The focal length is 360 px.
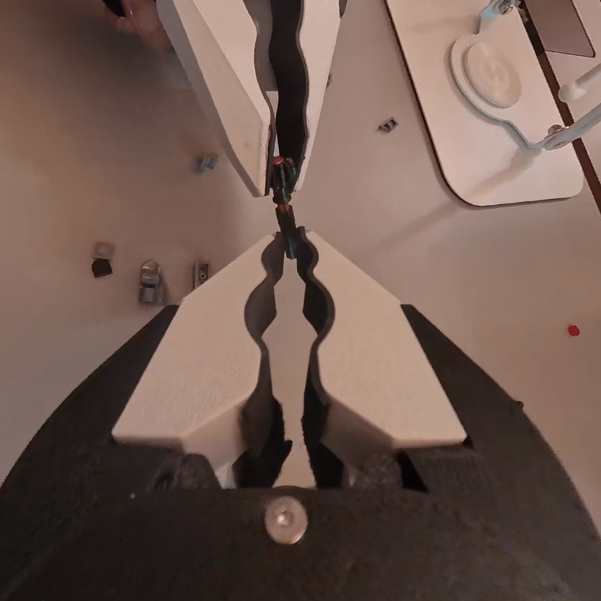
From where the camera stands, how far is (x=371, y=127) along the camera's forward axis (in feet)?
0.822

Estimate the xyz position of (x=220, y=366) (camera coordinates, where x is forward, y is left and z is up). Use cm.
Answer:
(7.8, 1.7, -1.3)

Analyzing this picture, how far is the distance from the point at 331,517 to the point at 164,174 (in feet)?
0.606

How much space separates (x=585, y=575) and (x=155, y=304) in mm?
168

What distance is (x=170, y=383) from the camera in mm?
74

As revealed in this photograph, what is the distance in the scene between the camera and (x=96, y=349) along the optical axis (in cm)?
16.4

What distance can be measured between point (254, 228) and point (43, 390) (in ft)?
0.407

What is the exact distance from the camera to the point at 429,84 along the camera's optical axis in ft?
0.909

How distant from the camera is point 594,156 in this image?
353mm

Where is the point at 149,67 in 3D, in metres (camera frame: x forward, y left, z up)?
(0.195, 0.087, 0.134)

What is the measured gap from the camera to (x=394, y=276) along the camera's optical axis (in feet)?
0.769

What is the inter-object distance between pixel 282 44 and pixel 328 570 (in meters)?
0.142

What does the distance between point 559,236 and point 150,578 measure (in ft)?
1.183

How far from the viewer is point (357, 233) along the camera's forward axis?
230mm

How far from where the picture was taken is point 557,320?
0.933 ft

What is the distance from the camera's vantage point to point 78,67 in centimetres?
18.0

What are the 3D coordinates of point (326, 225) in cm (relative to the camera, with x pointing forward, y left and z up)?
(22.2, -1.6, 4.8)
